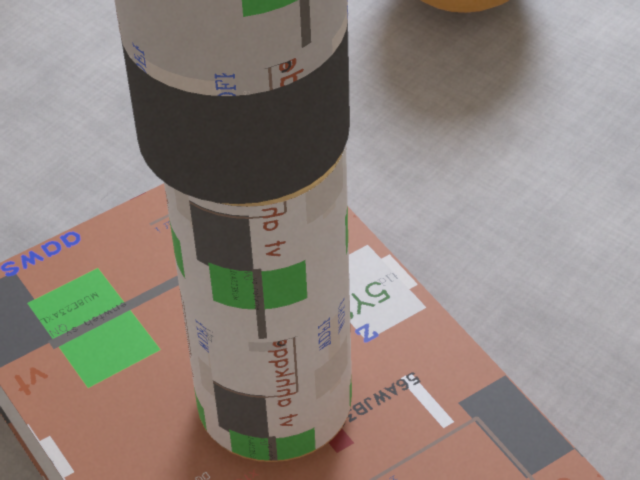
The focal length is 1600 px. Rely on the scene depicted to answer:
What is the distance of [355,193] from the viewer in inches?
26.00

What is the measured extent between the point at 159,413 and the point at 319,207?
134mm

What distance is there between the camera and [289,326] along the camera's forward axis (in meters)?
0.48

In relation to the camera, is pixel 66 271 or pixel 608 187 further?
pixel 608 187

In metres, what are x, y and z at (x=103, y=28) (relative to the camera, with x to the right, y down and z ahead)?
(-0.099, -0.097, 0.733)

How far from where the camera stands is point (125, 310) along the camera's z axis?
580mm

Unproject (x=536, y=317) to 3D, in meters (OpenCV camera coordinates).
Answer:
(0.083, 0.030, 0.615)

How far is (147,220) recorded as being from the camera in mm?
609

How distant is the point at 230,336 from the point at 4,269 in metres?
0.14

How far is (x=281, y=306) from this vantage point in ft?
1.54

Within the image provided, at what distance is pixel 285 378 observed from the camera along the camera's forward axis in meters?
0.50

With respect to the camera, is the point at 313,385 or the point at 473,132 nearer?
the point at 313,385

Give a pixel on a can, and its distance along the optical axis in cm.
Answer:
(268, 316), 47.3 cm

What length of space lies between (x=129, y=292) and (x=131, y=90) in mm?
172

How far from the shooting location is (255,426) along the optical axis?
20.29 inches

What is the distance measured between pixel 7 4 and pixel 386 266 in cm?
26.0

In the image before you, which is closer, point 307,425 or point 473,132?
point 307,425

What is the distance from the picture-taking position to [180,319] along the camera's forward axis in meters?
0.58
